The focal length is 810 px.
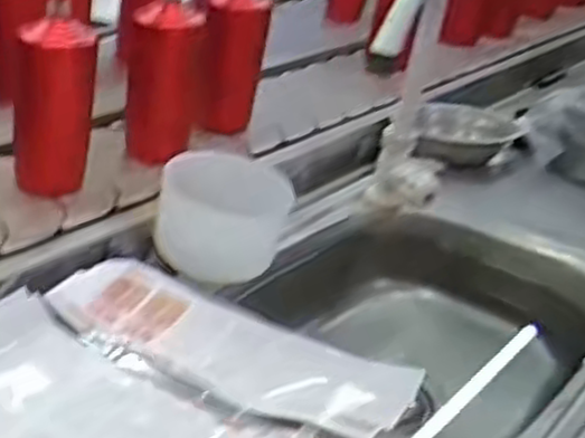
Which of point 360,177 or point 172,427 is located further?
point 360,177

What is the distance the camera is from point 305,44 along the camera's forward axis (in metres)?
1.654

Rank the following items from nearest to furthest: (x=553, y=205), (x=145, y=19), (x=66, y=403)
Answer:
(x=66, y=403) → (x=145, y=19) → (x=553, y=205)

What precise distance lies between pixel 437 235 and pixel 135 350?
423 mm

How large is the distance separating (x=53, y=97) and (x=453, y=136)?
23.04 inches

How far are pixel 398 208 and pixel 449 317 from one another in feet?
0.458

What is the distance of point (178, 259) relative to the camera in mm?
749

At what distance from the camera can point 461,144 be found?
1.116 metres

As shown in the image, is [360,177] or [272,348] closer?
[272,348]

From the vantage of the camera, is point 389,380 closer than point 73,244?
Yes

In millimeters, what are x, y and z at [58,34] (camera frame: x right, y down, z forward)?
(-229, -182, 766)

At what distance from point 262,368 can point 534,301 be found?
39.4 centimetres

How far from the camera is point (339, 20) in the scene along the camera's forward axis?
61.82 inches

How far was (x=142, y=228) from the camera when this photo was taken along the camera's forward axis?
29.57 inches

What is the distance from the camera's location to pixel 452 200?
1.162 metres

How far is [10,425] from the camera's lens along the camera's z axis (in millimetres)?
530

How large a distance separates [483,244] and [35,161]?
489mm

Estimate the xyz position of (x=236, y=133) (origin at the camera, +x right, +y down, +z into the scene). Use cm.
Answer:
(-7.5, -11.0, 104.9)

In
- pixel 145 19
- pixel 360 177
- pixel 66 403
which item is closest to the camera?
pixel 66 403

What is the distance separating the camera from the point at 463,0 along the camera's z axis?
5.112 ft

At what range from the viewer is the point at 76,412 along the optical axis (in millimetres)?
557

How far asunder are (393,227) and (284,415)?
415 millimetres

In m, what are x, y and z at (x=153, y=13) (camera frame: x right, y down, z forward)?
(-0.150, -0.219, 0.857)
